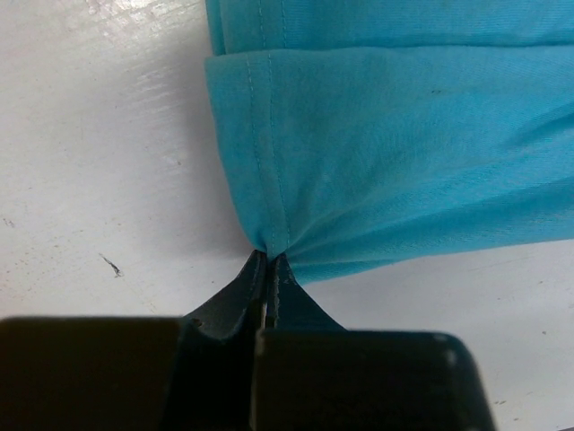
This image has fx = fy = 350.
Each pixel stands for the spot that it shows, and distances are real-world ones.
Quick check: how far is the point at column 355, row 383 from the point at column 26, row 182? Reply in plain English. Looks like 13.5cm.
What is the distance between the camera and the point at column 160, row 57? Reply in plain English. I'd say 10.3cm.
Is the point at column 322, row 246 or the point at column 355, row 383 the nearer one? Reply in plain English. The point at column 355, row 383 is the nearer one.
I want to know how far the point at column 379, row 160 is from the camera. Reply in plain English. 12.4cm.
